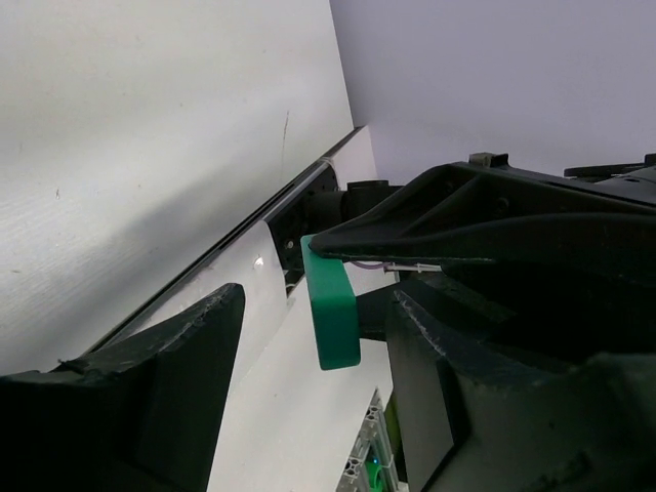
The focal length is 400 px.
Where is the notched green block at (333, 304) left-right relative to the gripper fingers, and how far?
Right 0.008 m.

